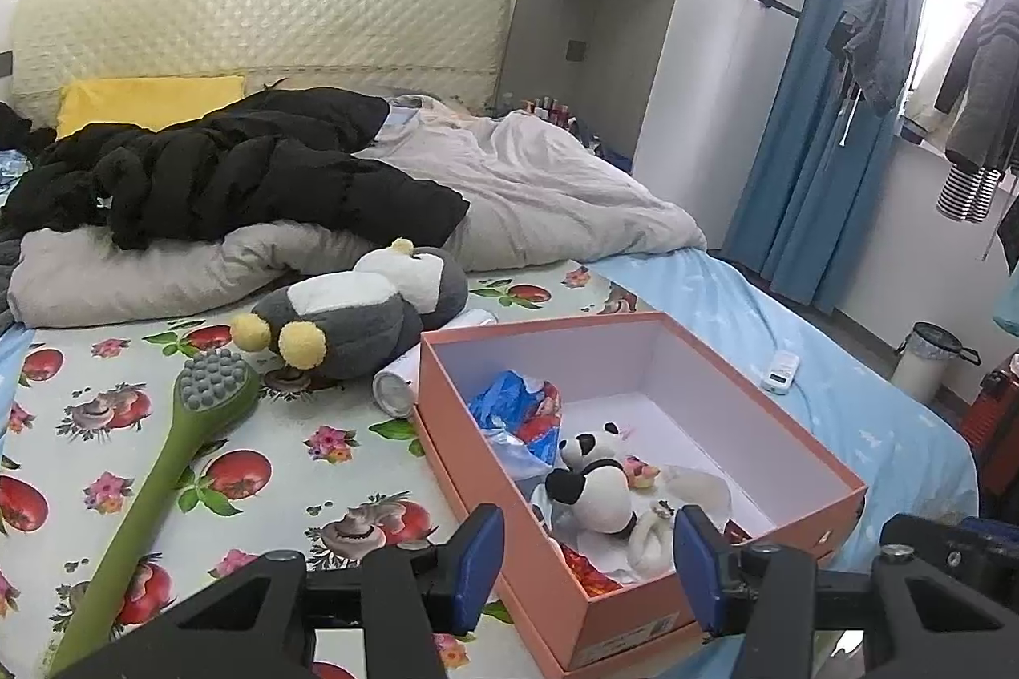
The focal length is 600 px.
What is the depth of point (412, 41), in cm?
184.4
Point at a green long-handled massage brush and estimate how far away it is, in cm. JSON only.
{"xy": [215, 387], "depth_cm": 54.5}
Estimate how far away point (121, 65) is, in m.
1.271
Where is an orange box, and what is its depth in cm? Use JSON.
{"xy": [638, 358], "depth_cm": 75.3}
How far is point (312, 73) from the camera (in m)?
1.701
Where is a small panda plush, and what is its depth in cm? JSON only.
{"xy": [589, 485], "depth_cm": 52.3}
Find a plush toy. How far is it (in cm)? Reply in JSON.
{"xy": [349, 322], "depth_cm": 60.9}
